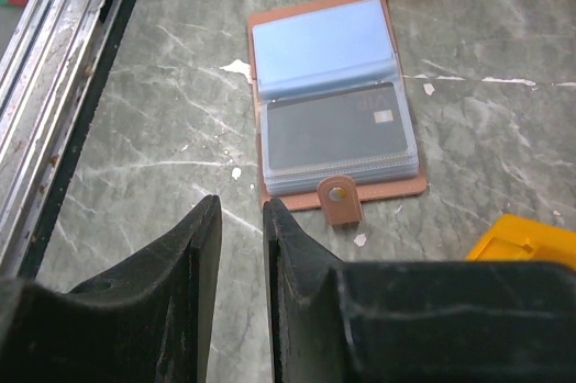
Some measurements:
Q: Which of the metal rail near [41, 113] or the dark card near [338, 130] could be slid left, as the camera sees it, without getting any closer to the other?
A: the metal rail
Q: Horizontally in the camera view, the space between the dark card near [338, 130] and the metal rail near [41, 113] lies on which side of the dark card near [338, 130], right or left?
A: left
